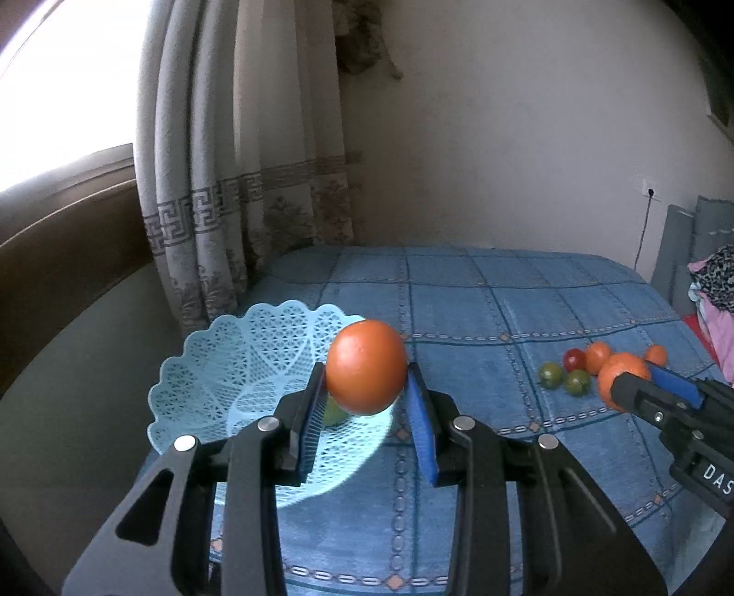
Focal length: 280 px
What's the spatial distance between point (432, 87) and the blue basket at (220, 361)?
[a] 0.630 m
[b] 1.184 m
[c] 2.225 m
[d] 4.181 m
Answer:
[b]
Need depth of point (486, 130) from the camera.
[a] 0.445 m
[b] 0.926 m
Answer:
[b]
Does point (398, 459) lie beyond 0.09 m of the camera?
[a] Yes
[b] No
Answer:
[a]
